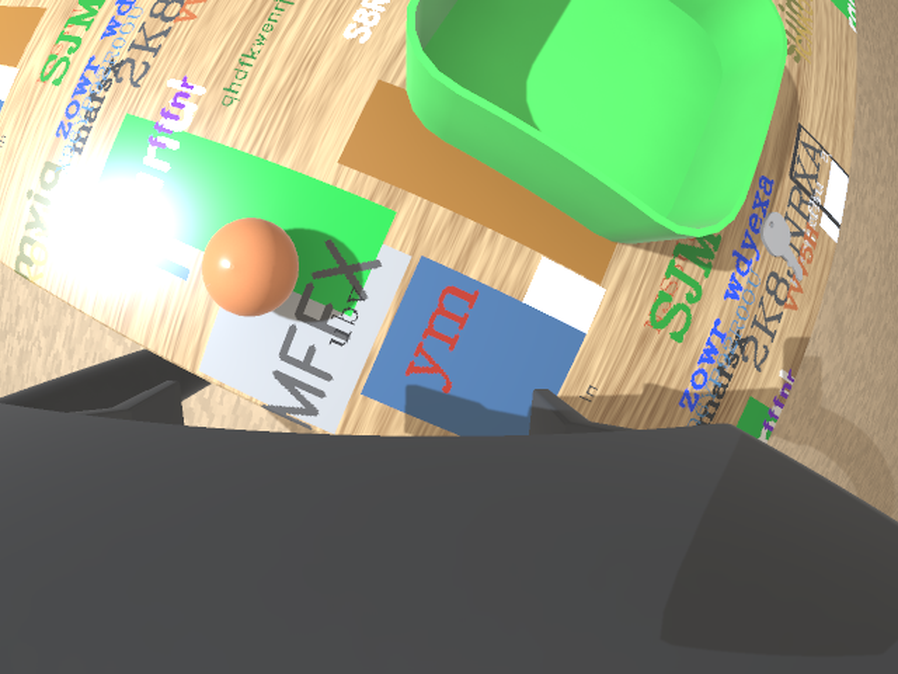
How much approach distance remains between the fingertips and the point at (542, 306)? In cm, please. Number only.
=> 8.3
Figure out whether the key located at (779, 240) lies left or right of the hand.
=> right
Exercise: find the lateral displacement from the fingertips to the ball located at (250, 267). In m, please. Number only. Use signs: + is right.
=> -0.043
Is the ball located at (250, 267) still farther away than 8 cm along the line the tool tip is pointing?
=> Nope
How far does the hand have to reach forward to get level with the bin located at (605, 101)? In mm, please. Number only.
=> 82
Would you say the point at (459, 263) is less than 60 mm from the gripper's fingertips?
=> Nope
